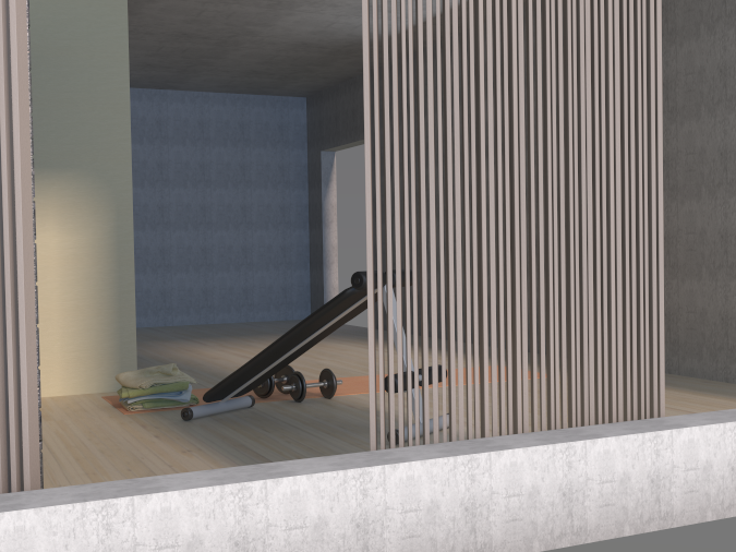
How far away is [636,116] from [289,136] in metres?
9.05

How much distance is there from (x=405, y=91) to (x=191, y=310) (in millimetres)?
9013

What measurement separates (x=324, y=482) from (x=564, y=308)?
103 cm

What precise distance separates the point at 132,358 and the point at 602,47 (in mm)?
3859

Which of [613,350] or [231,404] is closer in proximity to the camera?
[613,350]

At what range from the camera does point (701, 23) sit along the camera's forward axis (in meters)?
5.95

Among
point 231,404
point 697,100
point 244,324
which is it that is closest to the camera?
point 231,404

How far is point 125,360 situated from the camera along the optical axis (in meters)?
6.01

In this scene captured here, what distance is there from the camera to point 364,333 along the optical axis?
9889mm

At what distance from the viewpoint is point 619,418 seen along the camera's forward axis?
3189mm

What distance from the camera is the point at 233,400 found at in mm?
5128

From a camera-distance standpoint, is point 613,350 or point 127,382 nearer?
point 613,350

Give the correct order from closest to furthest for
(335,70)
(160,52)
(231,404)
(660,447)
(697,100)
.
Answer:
(660,447) → (231,404) → (697,100) → (160,52) → (335,70)

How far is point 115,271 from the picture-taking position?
5973 mm

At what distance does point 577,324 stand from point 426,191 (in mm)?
6226

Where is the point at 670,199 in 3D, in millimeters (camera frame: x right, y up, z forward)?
(1958, 498, 6240)

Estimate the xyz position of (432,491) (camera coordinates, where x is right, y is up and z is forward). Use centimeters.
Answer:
(18, -59, 266)

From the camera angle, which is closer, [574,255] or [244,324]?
[574,255]

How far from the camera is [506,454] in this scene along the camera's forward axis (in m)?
2.76

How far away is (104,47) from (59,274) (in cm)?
141

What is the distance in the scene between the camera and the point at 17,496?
234cm

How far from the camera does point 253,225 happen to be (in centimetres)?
1182

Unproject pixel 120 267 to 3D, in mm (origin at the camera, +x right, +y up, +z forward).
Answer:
(-1525, 50, 5989)
